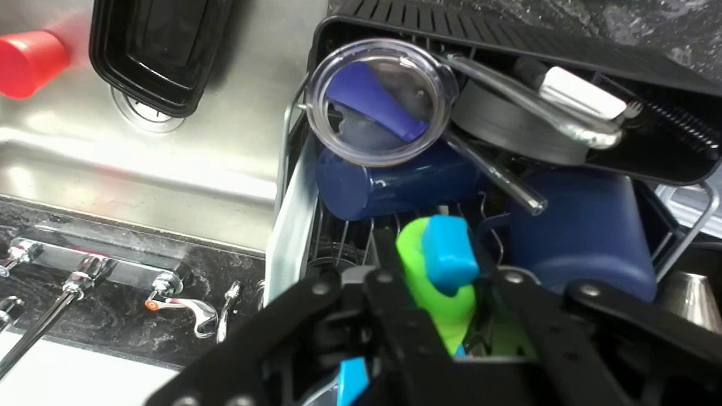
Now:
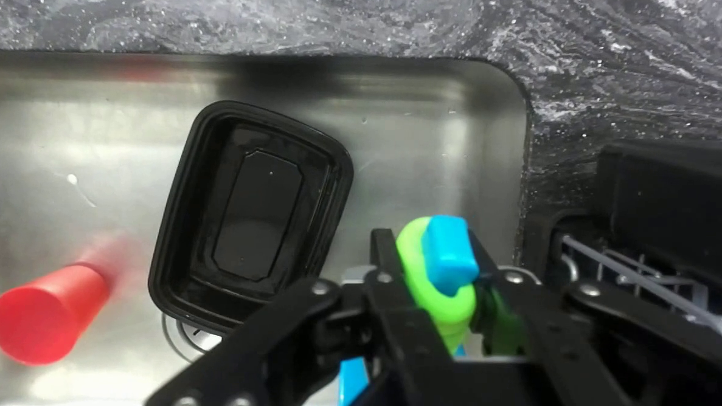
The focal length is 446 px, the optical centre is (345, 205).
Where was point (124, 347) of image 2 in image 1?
[85, 103]
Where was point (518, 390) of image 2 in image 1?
on the gripper
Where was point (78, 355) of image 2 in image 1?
[51, 102]
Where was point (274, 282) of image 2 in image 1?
[191, 71]
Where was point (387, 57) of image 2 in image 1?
out of view
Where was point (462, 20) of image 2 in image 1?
out of view
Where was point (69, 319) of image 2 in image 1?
[31, 70]
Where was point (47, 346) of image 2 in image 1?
[19, 85]
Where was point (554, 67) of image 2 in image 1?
out of view
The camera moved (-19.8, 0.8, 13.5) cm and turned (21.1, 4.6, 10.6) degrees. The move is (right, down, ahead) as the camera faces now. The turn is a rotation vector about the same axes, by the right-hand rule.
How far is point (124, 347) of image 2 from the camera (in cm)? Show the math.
Same point in image 1: (85, 103)
Lens distortion: small
With the camera's turn undone = (85, 103) rotated by (-21.1, -4.6, -10.6) degrees = (34, 324)
Disparity in x = 34 − 124 = -90 px
Pixels from centre = 34 − 345 = -311 px
Depth = (focal length × move right − pixels from centre × move ahead) ÷ disparity = (446 × (-19.8) − (-311) × 13.5) ÷ (-90) = (-8830.8 − (-4198.5)) ÷ (-90) = -4632.3 ÷ (-90) = 51.5 cm
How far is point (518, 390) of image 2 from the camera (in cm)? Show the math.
Same point in image 1: it moves with the camera, so can't triangulate
Depth by eye ≈ 8.8 cm
